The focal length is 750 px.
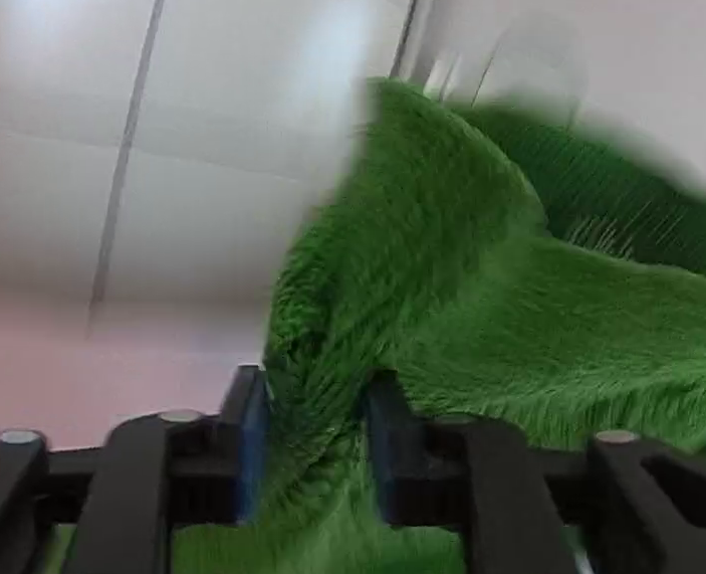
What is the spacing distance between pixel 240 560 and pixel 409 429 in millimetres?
51

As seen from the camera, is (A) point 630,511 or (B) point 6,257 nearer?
(A) point 630,511

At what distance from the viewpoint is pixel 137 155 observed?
203.9 centimetres

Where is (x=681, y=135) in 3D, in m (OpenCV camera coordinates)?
(0.768, -0.336, 1.601)

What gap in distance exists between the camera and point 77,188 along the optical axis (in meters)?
1.980

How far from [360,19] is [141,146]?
0.811m

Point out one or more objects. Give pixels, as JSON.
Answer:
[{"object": "green knitted garment", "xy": [536, 307]}]

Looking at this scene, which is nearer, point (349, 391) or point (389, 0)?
point (349, 391)

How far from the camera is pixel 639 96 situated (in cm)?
170.3

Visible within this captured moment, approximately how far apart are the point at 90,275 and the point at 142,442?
213.8 centimetres

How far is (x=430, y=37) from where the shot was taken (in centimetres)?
232.1

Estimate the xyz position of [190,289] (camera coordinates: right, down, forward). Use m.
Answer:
(-0.503, 0.010, 2.291)

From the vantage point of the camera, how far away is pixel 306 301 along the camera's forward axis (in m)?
0.150

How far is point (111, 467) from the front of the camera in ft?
0.290

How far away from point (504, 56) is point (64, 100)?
124.5 cm

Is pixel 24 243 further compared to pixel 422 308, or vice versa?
pixel 24 243

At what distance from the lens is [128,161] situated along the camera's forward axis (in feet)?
6.664

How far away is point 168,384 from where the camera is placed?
3.633 feet
